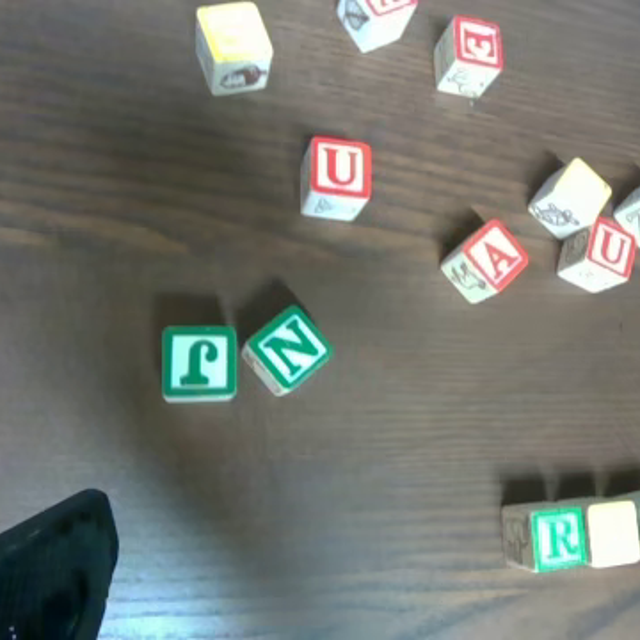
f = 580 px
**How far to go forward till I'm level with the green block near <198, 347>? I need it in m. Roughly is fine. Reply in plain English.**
Moving straight along its axis, the tool tip reaches the level of the green block near <198, 347> after 0.15 metres.

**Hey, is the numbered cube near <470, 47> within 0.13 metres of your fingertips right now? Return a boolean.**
false

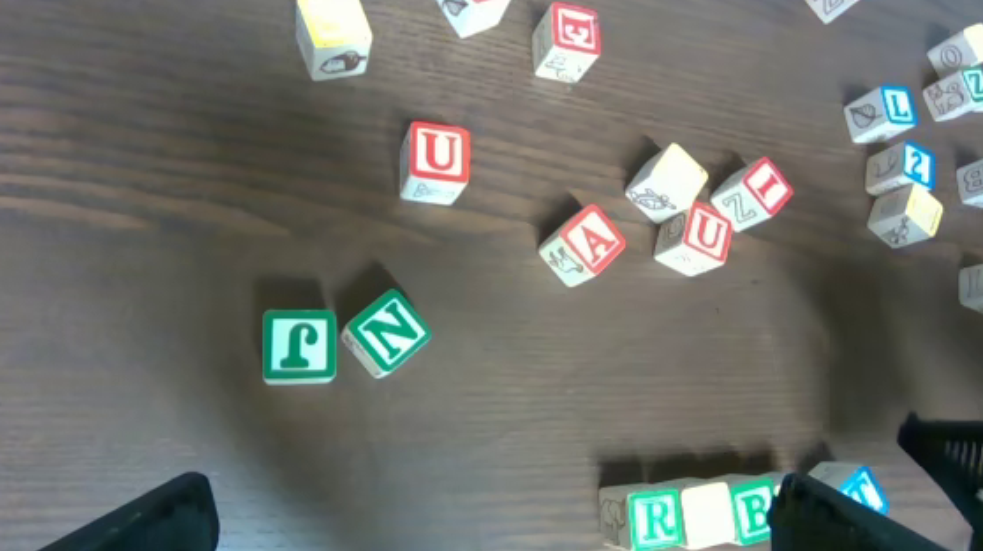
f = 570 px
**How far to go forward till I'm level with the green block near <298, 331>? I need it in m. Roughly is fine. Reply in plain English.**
Moving straight along its axis, the tool tip reaches the level of the green block near <298, 331> after 0.15 metres.

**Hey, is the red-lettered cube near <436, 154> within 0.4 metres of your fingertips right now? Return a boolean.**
true

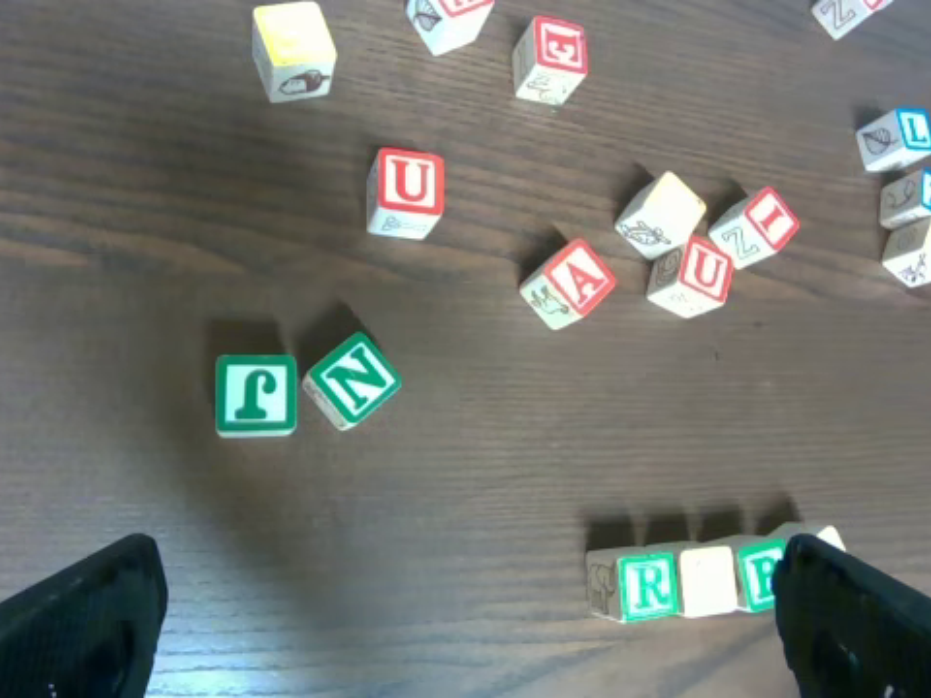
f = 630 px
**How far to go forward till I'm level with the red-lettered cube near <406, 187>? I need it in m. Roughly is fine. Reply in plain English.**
Moving straight along its axis, the tool tip reaches the level of the red-lettered cube near <406, 187> after 0.22 metres.

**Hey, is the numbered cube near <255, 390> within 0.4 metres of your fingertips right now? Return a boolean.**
true

